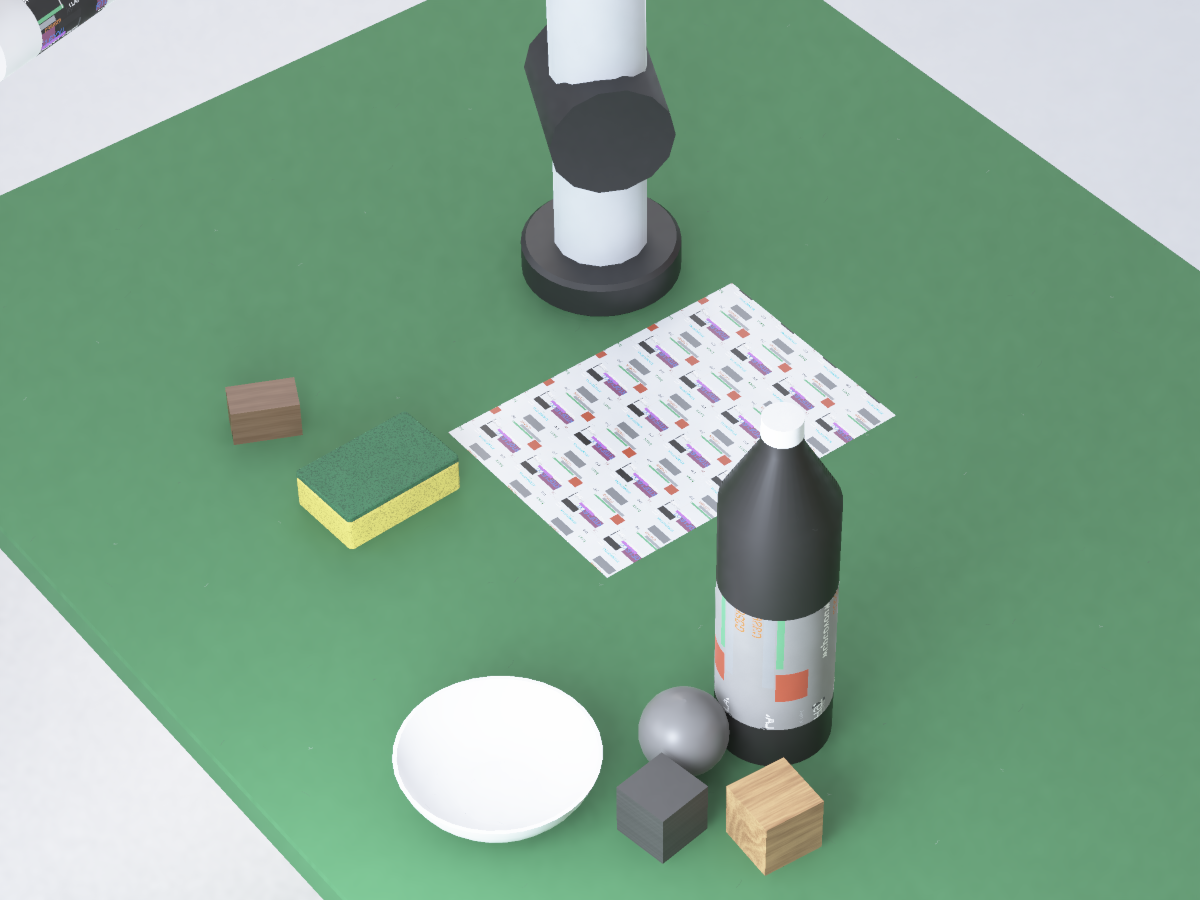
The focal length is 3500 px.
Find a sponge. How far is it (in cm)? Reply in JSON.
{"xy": [378, 479], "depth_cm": 274.3}
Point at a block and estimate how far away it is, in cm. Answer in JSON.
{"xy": [662, 807], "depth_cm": 248.3}
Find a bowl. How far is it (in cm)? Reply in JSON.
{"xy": [497, 758], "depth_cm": 257.4}
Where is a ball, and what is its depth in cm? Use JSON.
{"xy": [685, 728], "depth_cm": 251.9}
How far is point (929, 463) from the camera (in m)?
2.802
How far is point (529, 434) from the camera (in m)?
2.831
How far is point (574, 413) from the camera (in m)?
2.849
